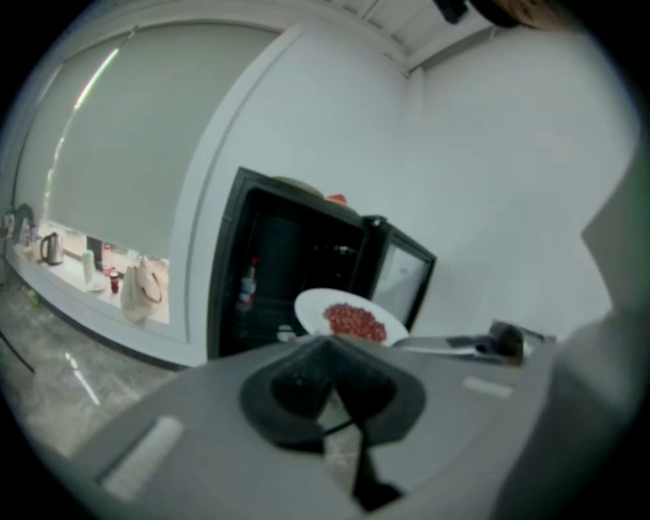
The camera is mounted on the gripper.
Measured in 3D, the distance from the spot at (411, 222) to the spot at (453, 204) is 8.6 in.
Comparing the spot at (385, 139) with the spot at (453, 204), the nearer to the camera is the spot at (453, 204).
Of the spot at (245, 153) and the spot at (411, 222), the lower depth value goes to the spot at (245, 153).
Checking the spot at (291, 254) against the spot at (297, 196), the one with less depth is the spot at (297, 196).
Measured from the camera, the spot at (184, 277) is 20.9 in away.
